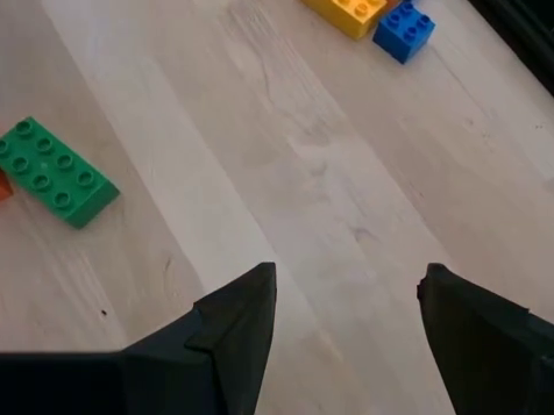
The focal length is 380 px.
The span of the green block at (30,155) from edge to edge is 3.1 cm.
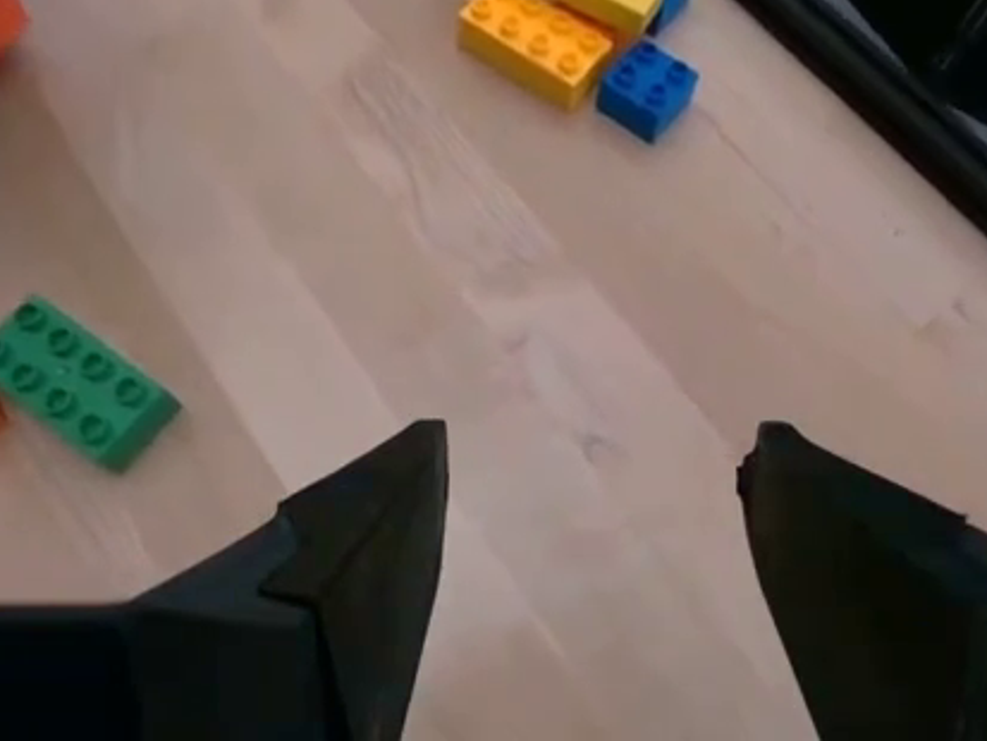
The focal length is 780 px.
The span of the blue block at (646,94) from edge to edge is 3.5 cm.
